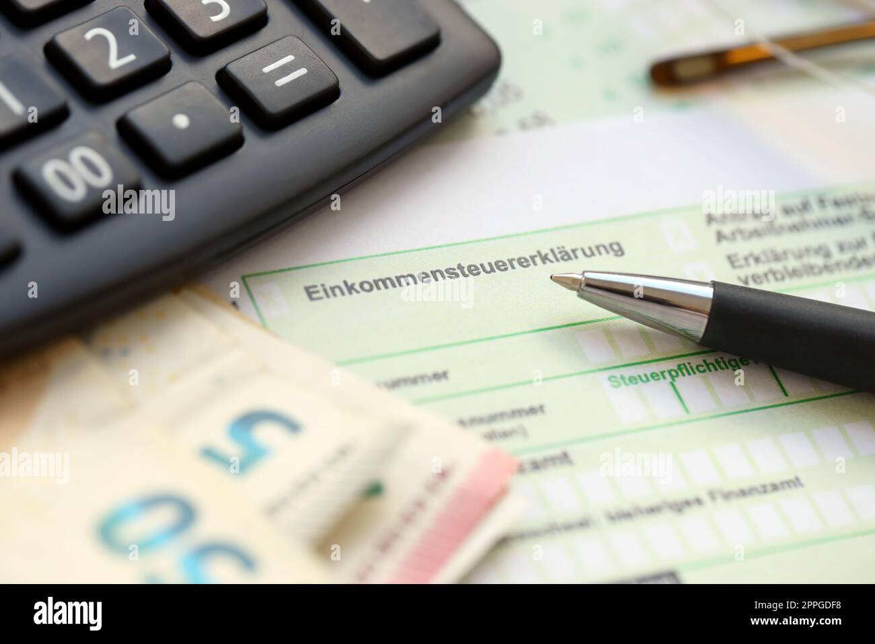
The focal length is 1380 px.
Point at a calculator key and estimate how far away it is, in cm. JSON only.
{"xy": [182, 130], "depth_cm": 19.3}
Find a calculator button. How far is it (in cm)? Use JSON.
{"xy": [76, 178], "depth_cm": 18.5}
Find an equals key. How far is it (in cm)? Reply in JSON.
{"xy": [280, 82], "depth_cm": 20.3}
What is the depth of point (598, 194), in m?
0.228
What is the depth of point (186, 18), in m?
0.202
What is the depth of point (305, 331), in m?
0.200
